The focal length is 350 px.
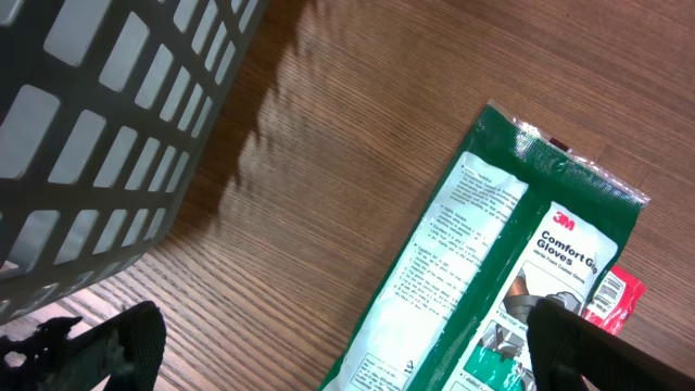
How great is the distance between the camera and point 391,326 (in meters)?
0.238

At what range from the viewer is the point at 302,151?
0.266 metres

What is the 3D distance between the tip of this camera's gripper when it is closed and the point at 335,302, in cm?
16.8

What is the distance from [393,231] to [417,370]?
3.75 inches

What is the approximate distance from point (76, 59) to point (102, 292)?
0.215 metres

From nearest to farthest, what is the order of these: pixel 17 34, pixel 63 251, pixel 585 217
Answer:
pixel 17 34
pixel 63 251
pixel 585 217

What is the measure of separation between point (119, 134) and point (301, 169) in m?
0.138

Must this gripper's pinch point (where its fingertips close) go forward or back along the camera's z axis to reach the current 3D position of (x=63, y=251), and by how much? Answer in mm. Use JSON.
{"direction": "forward", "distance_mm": 40}

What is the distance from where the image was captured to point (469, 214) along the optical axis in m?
0.250

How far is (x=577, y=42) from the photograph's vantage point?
274mm

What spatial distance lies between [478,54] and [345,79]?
0.345 feet

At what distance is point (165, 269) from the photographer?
259 mm

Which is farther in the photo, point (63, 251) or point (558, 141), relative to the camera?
point (558, 141)

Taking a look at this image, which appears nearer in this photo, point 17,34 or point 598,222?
point 17,34

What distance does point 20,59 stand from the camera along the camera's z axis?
8.8cm

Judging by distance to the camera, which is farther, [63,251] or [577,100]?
[577,100]

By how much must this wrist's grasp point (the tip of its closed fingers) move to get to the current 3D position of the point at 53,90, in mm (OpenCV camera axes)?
(-84, -64, 6)

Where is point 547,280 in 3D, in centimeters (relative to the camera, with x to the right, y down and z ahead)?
(13.7, 5.8, 24.1)

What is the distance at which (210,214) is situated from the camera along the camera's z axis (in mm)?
262

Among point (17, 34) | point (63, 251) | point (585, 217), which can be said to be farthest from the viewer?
point (585, 217)

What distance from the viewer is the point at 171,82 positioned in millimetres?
159

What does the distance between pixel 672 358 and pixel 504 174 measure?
0.183 metres

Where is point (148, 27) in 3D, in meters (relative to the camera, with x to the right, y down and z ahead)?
(-0.074, -0.062, 0.129)

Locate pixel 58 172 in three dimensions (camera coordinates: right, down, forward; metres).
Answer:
(-0.095, -0.008, 0.115)

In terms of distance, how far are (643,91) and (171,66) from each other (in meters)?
0.330

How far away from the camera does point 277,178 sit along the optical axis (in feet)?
0.867

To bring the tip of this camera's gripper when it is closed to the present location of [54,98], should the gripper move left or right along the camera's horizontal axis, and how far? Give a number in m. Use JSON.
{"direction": "left", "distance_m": 0.085}
